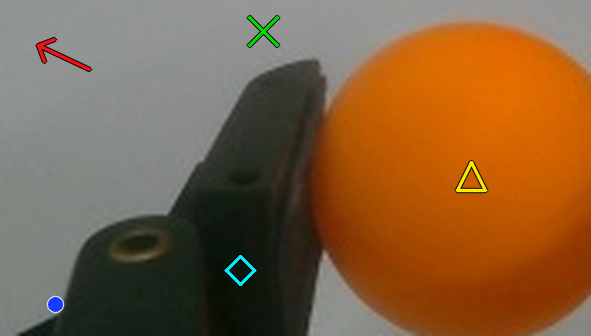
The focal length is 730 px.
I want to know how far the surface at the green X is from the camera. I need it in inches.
approximately 9.5 inches

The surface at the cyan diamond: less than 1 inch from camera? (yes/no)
no

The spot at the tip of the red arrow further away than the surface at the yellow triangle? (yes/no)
yes

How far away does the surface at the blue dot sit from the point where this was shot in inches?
approximately 7.5 inches

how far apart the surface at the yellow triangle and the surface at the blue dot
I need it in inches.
approximately 5.9 inches

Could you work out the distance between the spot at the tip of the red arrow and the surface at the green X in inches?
approximately 2.7 inches

